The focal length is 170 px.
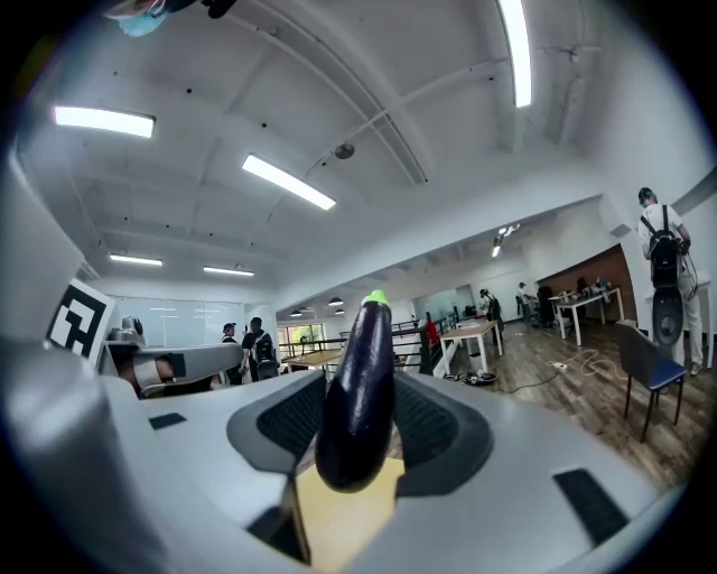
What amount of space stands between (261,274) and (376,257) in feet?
13.93

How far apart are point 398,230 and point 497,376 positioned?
9.972 feet

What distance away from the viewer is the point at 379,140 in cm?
202.8

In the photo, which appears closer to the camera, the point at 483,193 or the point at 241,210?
the point at 483,193

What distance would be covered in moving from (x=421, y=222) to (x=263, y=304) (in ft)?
17.01

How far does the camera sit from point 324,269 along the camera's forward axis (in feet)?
13.56

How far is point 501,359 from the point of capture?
2705 millimetres

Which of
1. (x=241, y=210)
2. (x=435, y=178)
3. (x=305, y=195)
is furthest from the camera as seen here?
(x=241, y=210)

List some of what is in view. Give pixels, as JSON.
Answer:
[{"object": "eggplant", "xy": [360, 387]}]

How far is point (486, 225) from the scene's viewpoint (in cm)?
212.2

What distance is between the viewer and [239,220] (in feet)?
10.55

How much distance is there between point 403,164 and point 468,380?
3.54 metres

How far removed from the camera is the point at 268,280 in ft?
17.79

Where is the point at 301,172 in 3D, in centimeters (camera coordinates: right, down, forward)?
(-99.7, -195.4, 243.6)

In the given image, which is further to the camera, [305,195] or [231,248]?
[231,248]

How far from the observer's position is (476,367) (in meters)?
2.58

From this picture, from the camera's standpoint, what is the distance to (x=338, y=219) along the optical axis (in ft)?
12.66

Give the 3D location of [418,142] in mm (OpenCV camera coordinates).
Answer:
(860, -2189, 2015)
